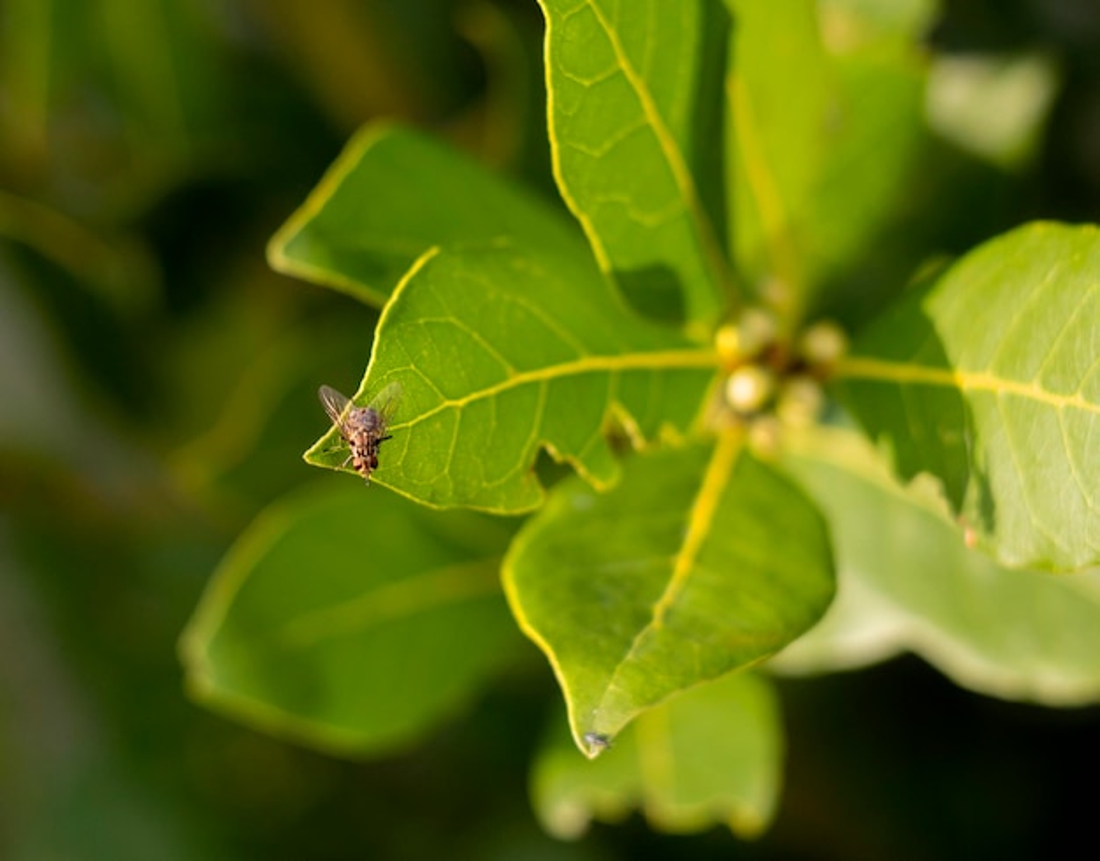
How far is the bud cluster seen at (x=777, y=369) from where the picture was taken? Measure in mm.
200 mm
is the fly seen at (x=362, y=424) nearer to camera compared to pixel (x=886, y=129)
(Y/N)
Y
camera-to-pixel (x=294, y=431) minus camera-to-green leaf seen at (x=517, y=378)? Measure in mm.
83 mm
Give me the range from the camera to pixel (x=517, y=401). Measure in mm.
171 mm
